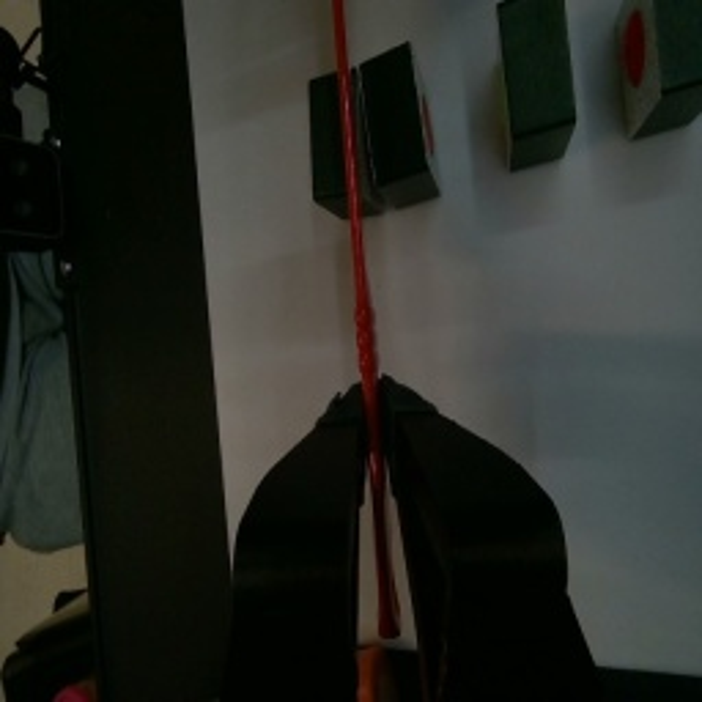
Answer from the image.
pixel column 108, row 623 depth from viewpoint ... 26 centimeters
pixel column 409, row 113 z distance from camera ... 15 centimeters
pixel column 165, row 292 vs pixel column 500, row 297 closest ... pixel column 500, row 297
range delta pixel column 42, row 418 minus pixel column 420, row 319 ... 43 centimeters
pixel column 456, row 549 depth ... 7 centimeters
